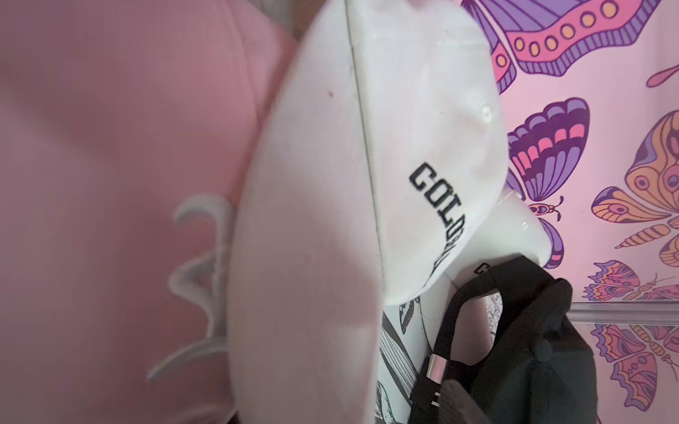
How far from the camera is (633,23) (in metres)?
0.239

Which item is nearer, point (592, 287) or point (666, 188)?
point (666, 188)

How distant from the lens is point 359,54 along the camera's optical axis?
109mm

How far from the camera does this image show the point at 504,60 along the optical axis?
0.289 metres

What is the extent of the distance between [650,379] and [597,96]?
0.600 m

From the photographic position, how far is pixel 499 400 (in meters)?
0.203

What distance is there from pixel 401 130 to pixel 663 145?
1.254 ft

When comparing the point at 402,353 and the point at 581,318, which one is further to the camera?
the point at 581,318

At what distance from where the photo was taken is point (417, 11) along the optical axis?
135 mm

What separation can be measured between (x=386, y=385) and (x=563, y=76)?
1.028 feet

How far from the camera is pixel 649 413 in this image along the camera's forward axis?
0.522 metres

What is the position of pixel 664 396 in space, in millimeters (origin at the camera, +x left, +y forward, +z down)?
(-615, 520, 327)

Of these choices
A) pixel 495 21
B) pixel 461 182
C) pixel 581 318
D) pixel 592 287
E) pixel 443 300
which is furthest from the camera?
pixel 581 318

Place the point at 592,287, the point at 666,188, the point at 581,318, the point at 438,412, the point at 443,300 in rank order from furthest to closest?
the point at 581,318 → the point at 592,287 → the point at 666,188 → the point at 443,300 → the point at 438,412

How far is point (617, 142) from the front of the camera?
325 millimetres

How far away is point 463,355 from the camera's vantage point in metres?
0.273

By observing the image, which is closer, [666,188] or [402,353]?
[402,353]

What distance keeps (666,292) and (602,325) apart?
140 millimetres

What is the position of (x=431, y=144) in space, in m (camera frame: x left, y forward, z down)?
(-0.044, 0.144, -0.030)

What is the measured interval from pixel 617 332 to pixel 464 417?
80.9cm

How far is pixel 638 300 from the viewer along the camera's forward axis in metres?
0.585

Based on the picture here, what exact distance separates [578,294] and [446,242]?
2.258ft

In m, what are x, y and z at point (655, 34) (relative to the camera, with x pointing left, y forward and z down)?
(-0.265, 0.242, -0.139)
